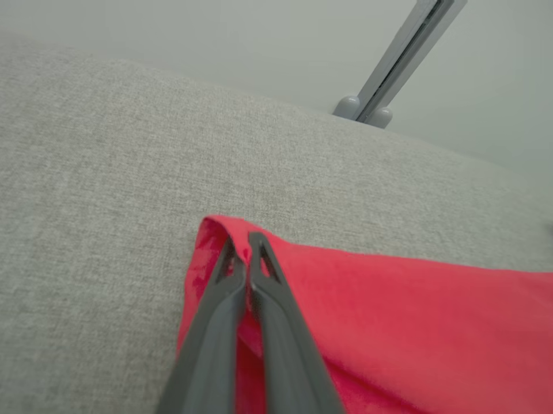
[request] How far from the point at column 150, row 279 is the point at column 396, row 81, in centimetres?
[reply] 57.5
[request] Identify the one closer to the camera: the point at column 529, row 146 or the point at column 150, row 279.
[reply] point at column 150, row 279
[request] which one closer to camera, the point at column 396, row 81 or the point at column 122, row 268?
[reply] point at column 122, row 268
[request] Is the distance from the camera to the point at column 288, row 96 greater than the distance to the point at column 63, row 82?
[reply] Yes.
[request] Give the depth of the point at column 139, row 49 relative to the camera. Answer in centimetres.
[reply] 47.1
